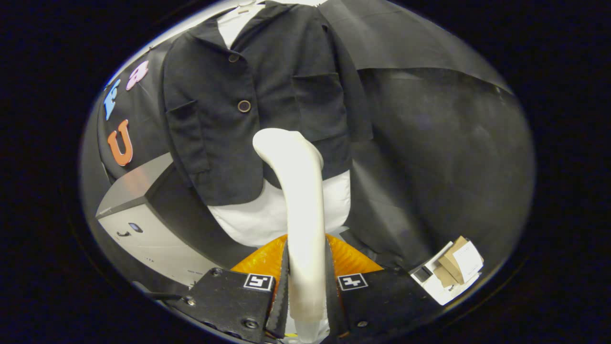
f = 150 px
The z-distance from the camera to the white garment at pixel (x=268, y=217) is 11.6 inches.
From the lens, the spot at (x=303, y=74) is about 8.5 inches away.
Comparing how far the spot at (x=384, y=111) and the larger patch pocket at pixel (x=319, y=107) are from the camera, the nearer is the larger patch pocket at pixel (x=319, y=107).
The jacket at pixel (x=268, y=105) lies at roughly 9.0 inches from the camera.
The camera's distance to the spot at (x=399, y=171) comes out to 22.1 inches.
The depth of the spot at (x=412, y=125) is 16.0 inches.
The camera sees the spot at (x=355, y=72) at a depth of 10.4 inches.
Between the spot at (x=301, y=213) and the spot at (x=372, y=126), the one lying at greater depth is the spot at (x=372, y=126).
